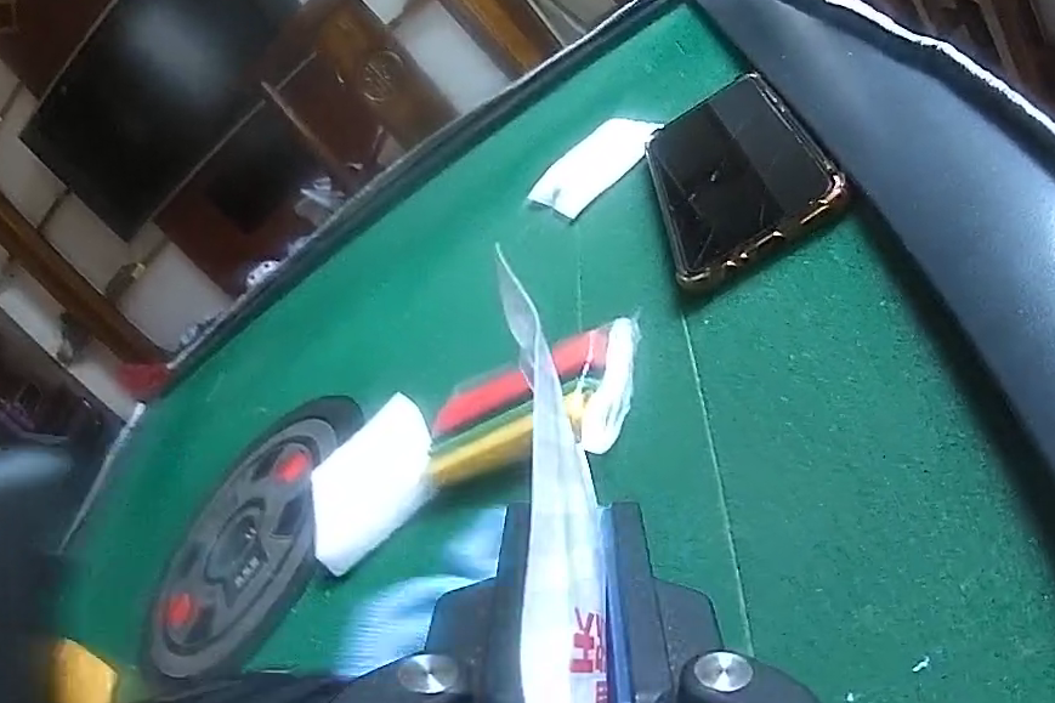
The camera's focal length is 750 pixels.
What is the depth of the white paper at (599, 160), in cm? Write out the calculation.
Real span ≈ 8.6 cm
Opposite edges: (545, 207), (646, 120)
Apparent span = √((646 - 545)² + (207 - 120)²) = 133 px
Depth = focal length · real span / apparent span = 750 · 8.6 / 133 = 48.5 cm
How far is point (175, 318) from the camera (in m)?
2.941
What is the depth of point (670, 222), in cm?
33.7
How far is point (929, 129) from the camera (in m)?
0.261
